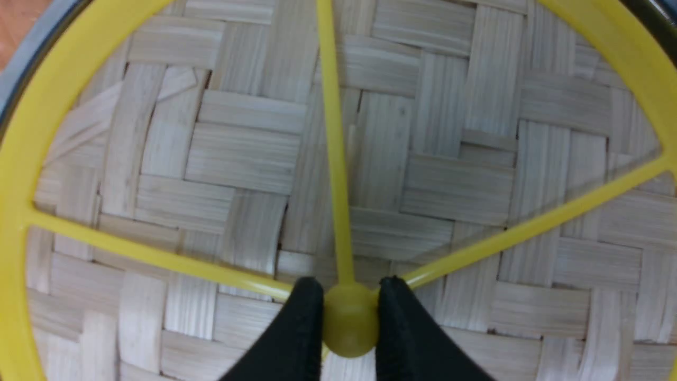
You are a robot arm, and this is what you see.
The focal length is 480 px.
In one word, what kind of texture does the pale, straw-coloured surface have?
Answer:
Woven
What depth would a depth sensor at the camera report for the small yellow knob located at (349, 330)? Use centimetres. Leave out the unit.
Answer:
10
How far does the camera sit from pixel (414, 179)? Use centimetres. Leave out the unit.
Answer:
12
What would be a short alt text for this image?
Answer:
Gripper at a yellow-spoked lid's knob
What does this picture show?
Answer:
A close-up from above of black gripper fingers at a round knob where thin yellow spokes meet, over a pale basket-weave surface with a yellow rim around it.
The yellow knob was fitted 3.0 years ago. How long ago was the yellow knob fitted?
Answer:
3.0 years ago
